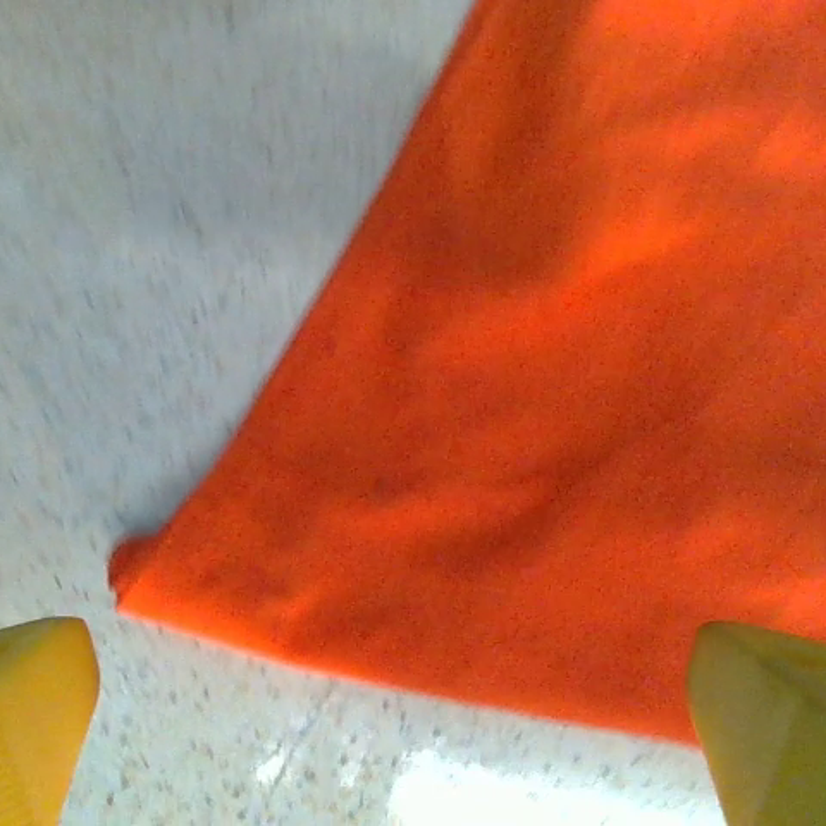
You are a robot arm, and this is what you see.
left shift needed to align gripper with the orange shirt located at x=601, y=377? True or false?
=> False
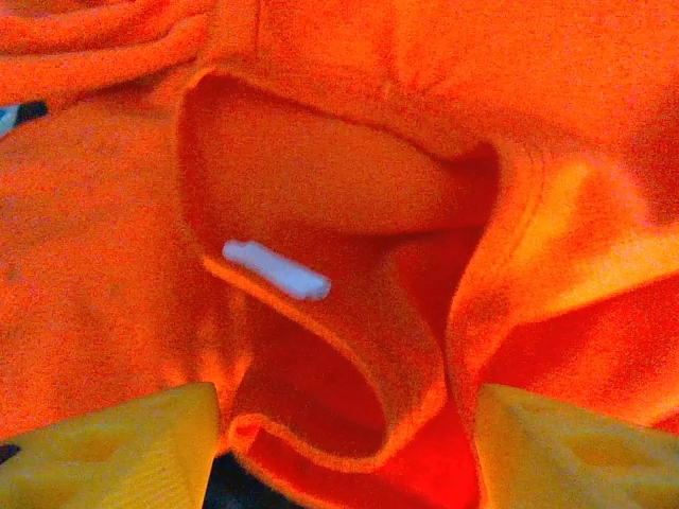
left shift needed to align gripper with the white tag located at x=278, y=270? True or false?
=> True
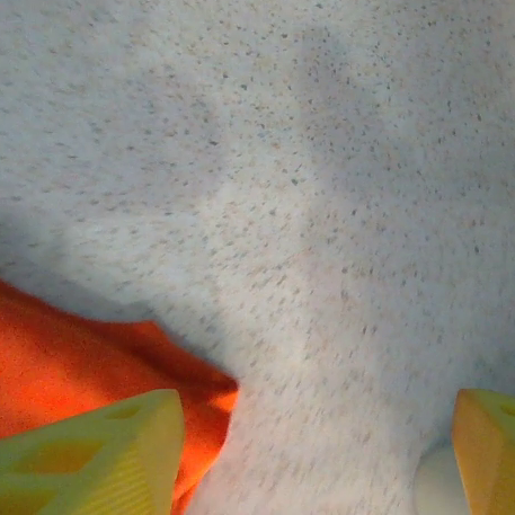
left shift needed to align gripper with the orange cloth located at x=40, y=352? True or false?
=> True
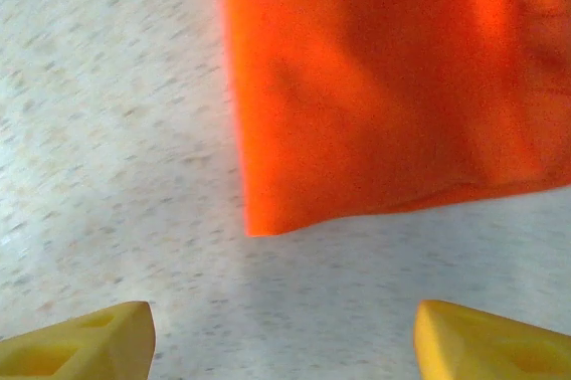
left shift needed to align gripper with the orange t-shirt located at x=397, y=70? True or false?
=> False
